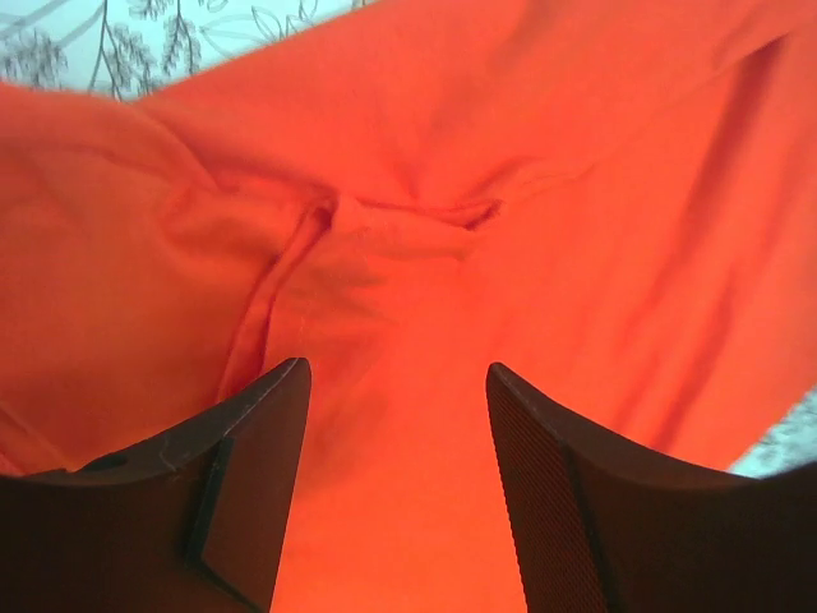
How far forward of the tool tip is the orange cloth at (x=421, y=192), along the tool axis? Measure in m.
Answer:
0.070 metres
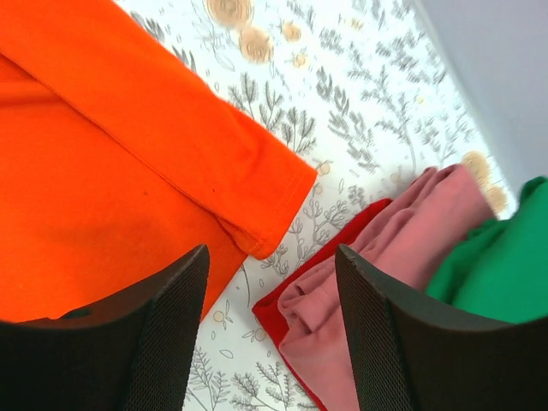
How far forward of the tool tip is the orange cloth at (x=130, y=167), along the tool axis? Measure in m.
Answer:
0.100 metres
